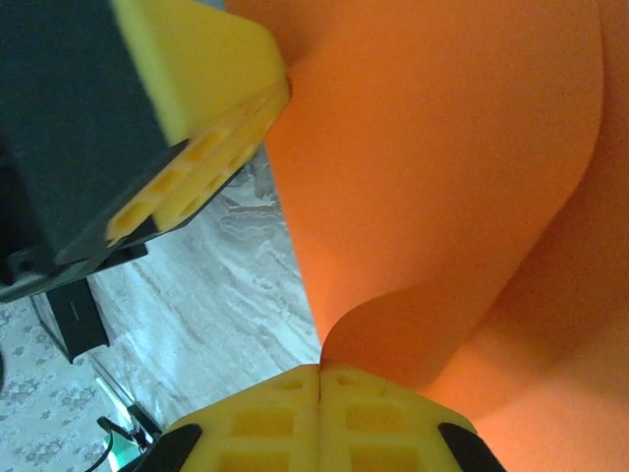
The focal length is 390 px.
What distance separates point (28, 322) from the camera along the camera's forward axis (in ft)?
1.799

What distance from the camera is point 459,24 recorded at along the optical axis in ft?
0.257

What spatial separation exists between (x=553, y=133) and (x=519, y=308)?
0.039 meters

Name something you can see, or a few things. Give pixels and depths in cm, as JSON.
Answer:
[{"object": "paper", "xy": [442, 147], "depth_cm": 8.9}]

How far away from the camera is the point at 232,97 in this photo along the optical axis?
0.282 ft

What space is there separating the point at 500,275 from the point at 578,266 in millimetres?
16

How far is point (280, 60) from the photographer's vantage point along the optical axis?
0.326 feet

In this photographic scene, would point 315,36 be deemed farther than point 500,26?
Yes

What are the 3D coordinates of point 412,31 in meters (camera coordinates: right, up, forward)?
(0.022, 0.046, 0.086)

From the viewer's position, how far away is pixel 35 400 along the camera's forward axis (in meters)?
0.565

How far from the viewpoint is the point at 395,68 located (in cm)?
9.1

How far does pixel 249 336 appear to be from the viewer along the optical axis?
0.190 meters

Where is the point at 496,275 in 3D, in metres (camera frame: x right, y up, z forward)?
(0.042, -0.009, 0.089)

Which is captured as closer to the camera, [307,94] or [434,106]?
[434,106]

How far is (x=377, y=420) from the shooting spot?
0.071 m

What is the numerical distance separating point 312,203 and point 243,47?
5.1cm

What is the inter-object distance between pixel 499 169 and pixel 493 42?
0.083 feet

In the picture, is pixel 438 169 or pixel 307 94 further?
pixel 307 94
